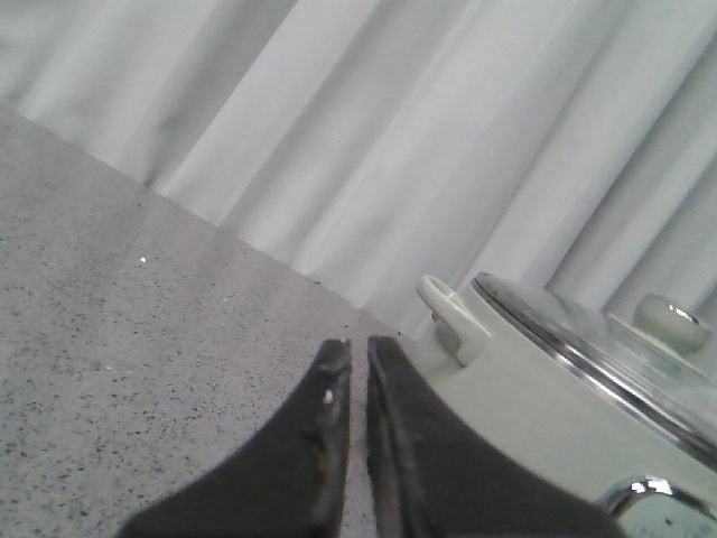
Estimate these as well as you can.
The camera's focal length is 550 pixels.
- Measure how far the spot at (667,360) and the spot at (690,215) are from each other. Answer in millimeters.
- 506 mm
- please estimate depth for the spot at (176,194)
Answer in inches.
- 26.0 in
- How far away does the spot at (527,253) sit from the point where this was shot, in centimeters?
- 70.6 cm
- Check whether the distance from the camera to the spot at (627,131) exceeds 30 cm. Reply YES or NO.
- YES
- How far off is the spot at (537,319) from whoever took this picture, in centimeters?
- 32.2 cm
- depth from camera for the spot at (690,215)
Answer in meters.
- 0.759 m
